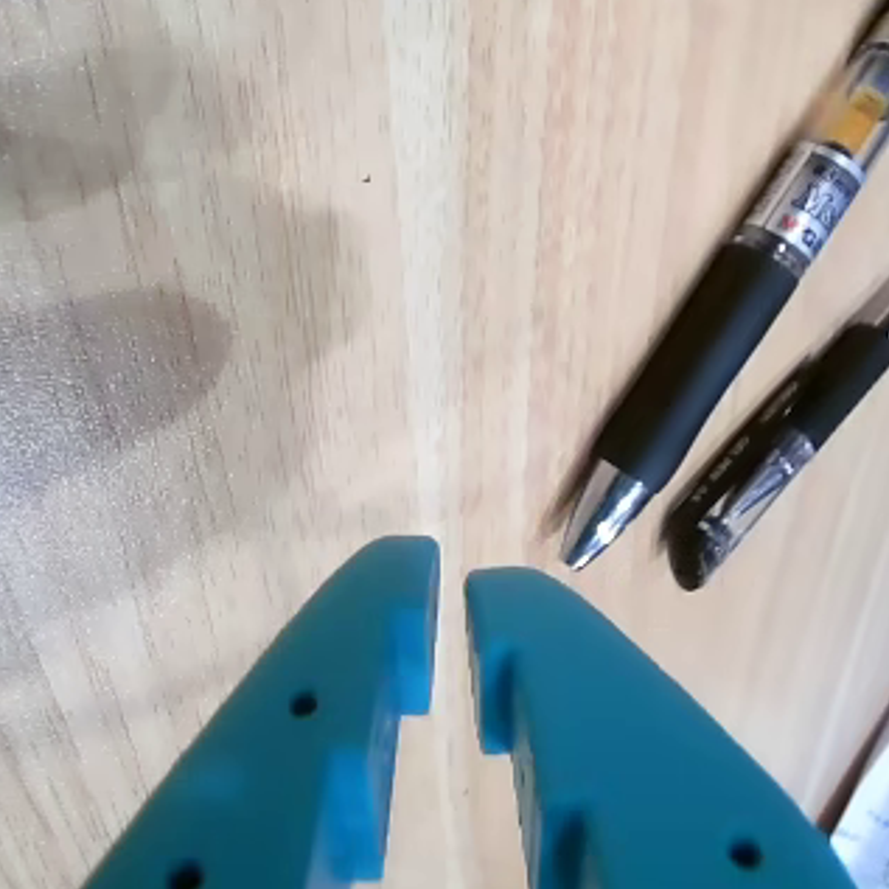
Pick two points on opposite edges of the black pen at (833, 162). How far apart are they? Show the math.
Physical span ≈ 1.6 cm
Endpoints: (801, 141), (862, 181)
Span in pixels = √((862 - 801)² + (181 - 141)²) = 73 px
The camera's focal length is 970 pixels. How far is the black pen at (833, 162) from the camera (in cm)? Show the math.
Distance = focal length × physical span / span in pixels = 970 × 1.6 / 73 = 21.3 cm
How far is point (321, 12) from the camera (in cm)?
12.5
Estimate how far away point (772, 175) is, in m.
0.207
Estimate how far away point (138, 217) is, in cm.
12.2
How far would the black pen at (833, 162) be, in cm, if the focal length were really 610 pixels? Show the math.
Distance = focal length × physical span / span in pixels = 610 × 1.6 / 73 = 13.4 cm
